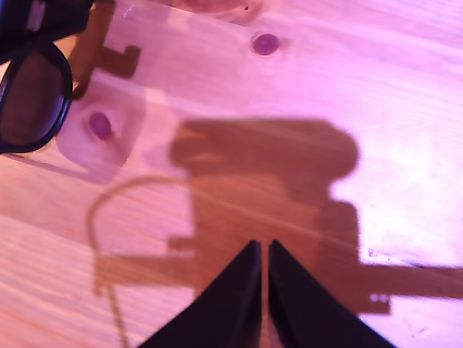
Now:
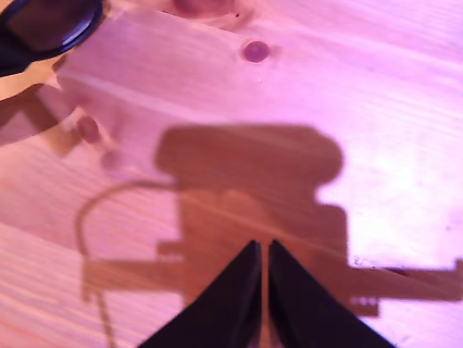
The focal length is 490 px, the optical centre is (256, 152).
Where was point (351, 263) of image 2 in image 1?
[364, 257]
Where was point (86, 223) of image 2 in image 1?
[98, 218]
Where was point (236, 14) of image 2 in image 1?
[245, 7]
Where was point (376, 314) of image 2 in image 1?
[387, 310]
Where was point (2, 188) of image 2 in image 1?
[17, 186]
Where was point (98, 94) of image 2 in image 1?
[109, 90]
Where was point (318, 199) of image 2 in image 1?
[331, 193]
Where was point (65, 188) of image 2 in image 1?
[79, 185]
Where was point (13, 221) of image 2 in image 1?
[28, 218]
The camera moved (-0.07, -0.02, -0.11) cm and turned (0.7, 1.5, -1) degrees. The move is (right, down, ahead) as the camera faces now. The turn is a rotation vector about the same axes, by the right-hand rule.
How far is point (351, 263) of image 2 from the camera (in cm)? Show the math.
Match in image 1: (364, 257)
Lens distortion: small
Corrected for the turn = (364, 257) rotated by (-0.7, -1.5, 1) degrees = (349, 264)
Disparity in x = 349 - 351 = -2 px, too small to triangulate
Depth by eye ≈ 24.5 cm
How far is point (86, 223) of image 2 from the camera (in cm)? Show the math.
Match in image 1: (98, 218)
Lens distortion: small
Corrected for the turn = (98, 218) rotated by (-0.7, -1.5, 1) degrees = (82, 222)
Disparity in x = 82 - 86 = -4 px, too small to triangulate
Depth by eye ≈ 26.7 cm
